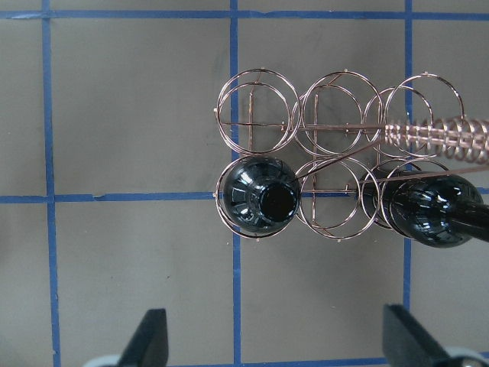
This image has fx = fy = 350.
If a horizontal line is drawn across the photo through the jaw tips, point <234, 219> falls above it.
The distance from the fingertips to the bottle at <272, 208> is 7.5 centimetres.
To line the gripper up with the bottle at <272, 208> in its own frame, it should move 0.4 centimetres to the right and 3.7 centimetres up.
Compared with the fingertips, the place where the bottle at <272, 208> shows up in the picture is higher.
